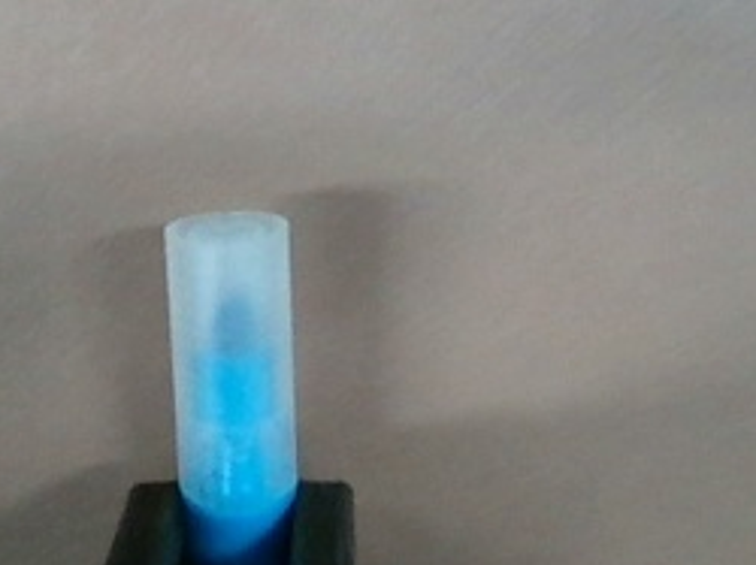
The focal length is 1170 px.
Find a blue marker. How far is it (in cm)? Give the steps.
Position in the image: (225, 255)
Endpoints: (187, 529), (284, 526)
Size in pixels = √((284 − 187)² + (529 − 526)²) = 97 px
Actual size ≈ 1.2 cm
Depth = focal length × actual size / size in pixels = 1170 × 1.2 / 97 = 14.5 cm
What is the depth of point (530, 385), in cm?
17.2
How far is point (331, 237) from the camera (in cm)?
17.0
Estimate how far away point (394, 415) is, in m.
0.172
